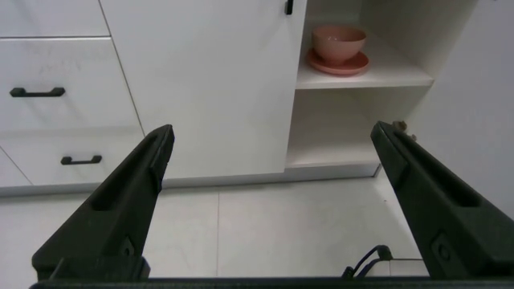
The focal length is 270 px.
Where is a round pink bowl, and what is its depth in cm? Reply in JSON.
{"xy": [334, 49], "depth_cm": 68.0}
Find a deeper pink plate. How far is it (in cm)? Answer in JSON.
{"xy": [354, 65], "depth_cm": 70.6}
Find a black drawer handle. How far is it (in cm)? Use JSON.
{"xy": [18, 92], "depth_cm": 57.0}
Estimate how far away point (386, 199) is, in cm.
89.7
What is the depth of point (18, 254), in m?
0.74
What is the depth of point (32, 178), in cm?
76.6
